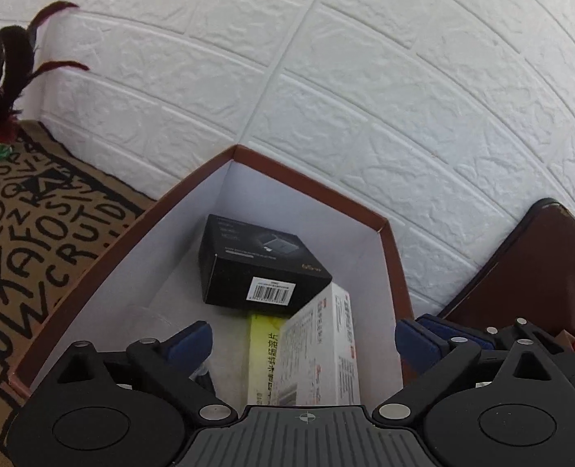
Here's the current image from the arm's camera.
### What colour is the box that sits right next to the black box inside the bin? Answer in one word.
White

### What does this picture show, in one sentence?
It shows a dark robotic gripper in front of an open, brown-rimmed bin with several packages inside.

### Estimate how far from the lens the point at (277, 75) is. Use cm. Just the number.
26.6

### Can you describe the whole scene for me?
An open bin with a brown rim and a pale interior holds a few packages, including a black box, a white box and a yellow-green item. Behind it is a white wall with a brick pattern, and a brown and black patterned surface lies to the left. Dark gripper parts fill the bottom of the view.

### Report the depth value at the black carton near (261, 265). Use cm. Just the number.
23.0

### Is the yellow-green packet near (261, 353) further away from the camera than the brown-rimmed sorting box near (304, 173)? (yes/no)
no

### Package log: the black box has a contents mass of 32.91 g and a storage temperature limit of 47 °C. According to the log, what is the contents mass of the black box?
The contents mass of the black box is 32.91 g.

